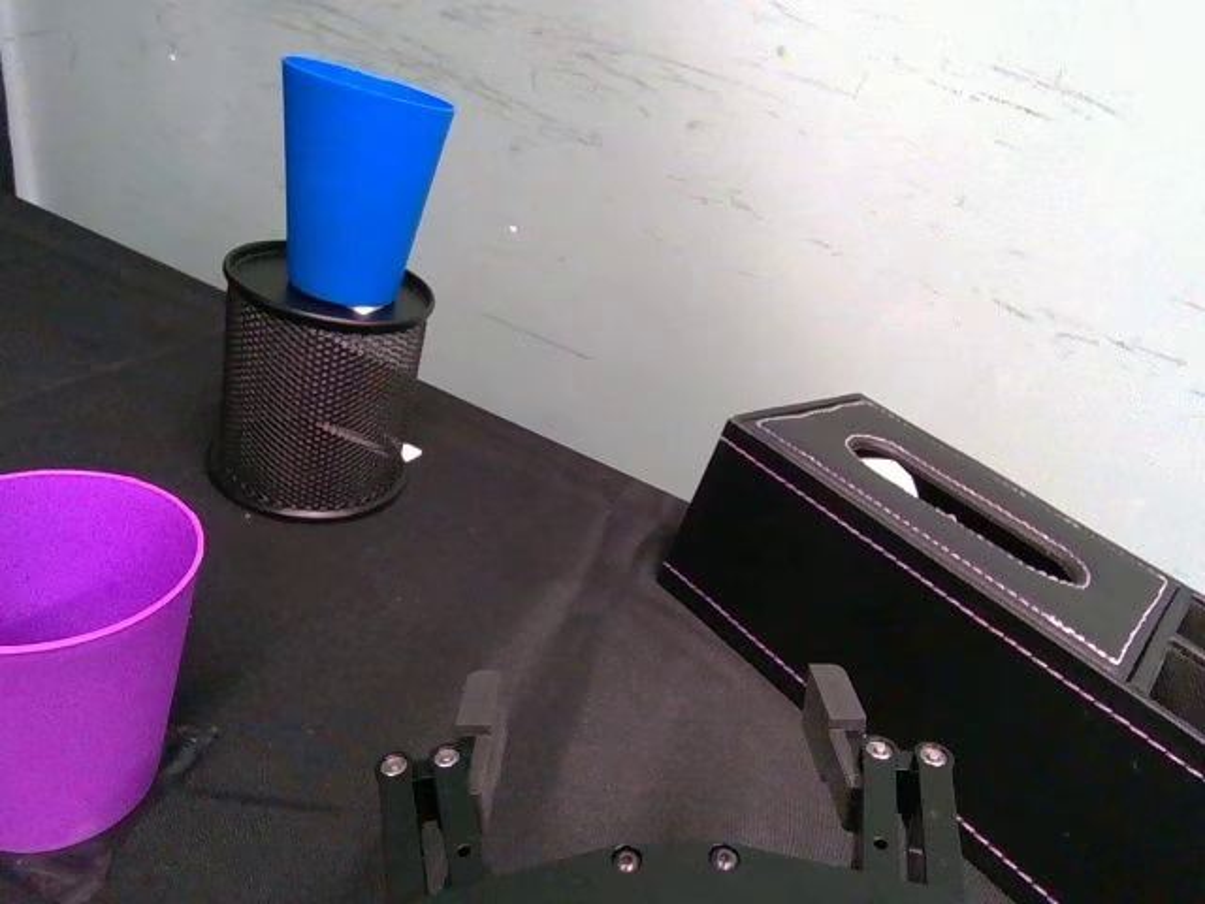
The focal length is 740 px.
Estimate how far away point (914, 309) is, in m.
0.604
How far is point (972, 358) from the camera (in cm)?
60.3
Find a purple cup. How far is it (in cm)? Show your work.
Position in the image: (102, 550)
Edge pixels: (101, 473), (101, 831)
Apparent size = 831 - 473 = 358 px
True size ≈ 9.3 cm
Distance = focal length * true size / apparent size = 740 * 9.3 / 358 = 19.2 cm
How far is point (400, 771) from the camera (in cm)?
13.7
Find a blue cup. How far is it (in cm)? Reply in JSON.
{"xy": [366, 136], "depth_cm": 25.9}
